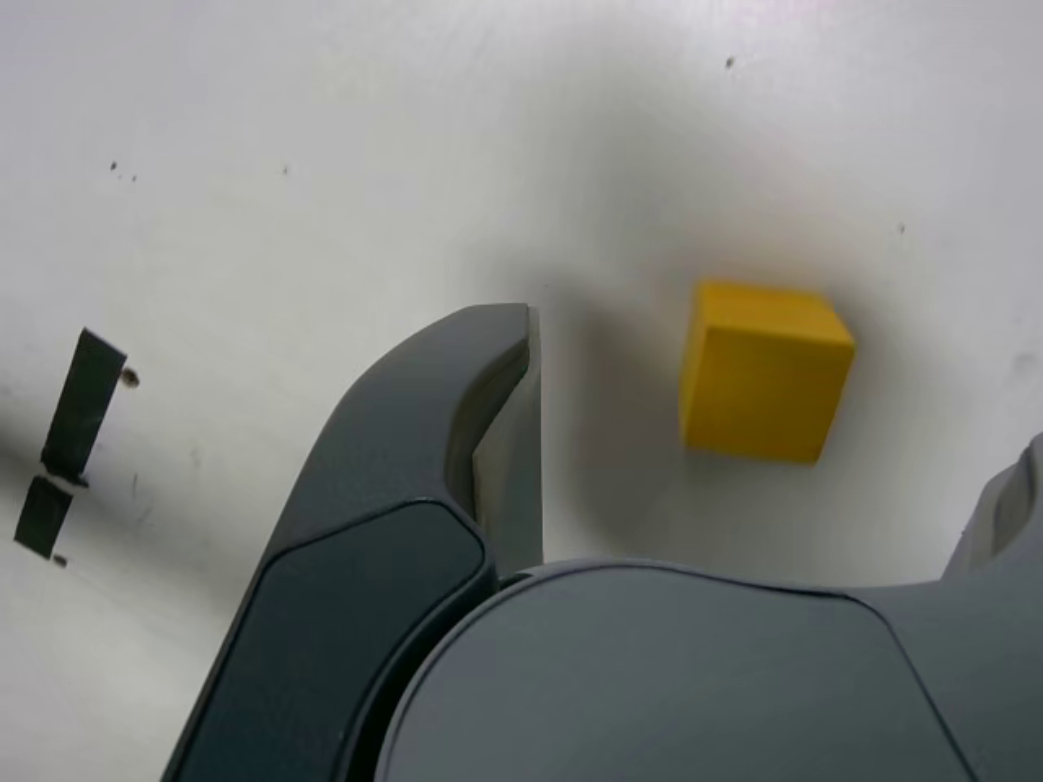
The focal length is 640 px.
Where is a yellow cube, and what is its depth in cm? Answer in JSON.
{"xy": [770, 351], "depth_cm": 17.3}
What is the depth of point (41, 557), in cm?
33.7
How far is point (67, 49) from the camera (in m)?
0.21
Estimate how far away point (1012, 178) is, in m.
0.17
